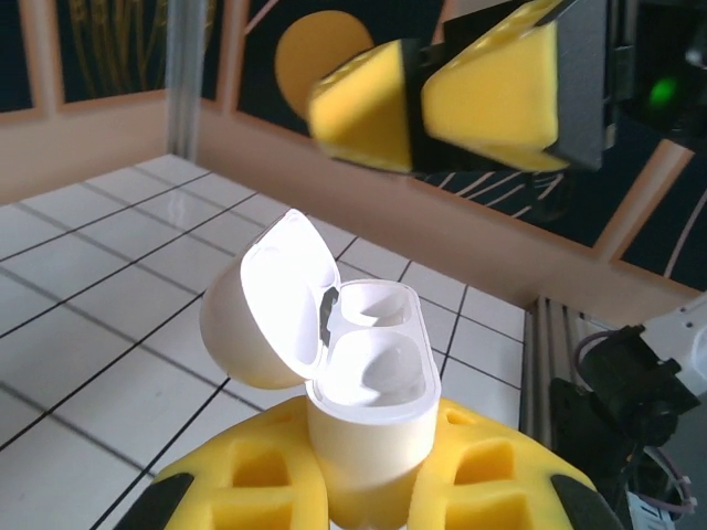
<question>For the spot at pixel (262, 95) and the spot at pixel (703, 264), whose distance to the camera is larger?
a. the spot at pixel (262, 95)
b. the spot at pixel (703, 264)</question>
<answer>a. the spot at pixel (262, 95)</answer>
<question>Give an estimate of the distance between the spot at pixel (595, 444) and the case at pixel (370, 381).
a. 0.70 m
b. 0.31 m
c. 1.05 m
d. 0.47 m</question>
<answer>d. 0.47 m</answer>
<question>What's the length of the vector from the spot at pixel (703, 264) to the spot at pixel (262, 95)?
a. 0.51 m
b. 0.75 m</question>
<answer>b. 0.75 m</answer>
